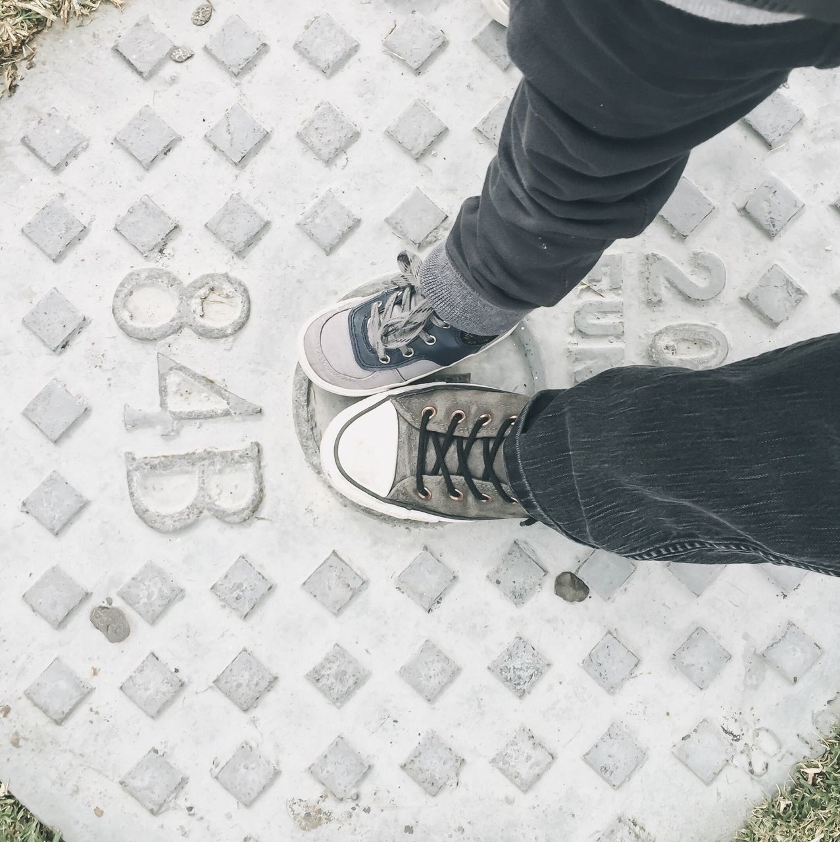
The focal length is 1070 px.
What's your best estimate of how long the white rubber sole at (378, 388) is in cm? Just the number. 16.3
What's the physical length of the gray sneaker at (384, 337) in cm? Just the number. 16.3
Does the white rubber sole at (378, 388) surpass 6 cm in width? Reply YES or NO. YES
